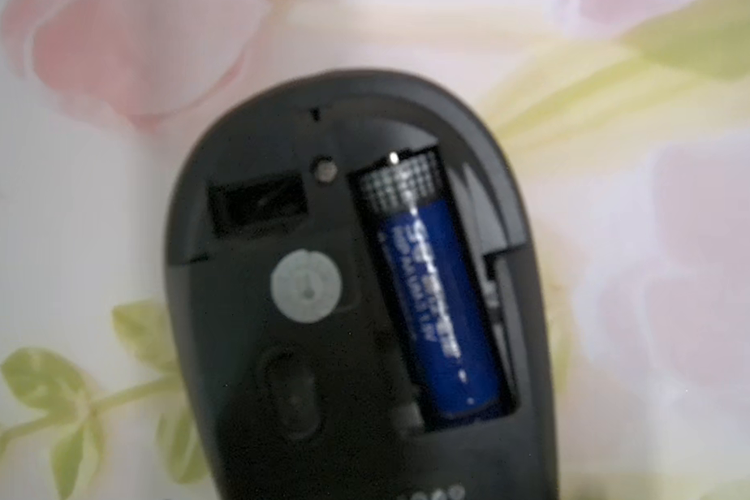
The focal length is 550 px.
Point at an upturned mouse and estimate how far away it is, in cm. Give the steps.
Pixel: (351, 361)
Endpoints: (192, 409), (547, 340)
Apparent size = √((547 − 192)² + (409 − 340)²) = 362 px
Actual size ≈ 5.7 cm
Depth = focal length × actual size ÷ apparent size = 550 × 5.7 ÷ 362 = 8.7 cm
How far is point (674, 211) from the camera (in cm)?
10.1
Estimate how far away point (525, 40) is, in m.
0.105
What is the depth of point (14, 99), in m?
0.128
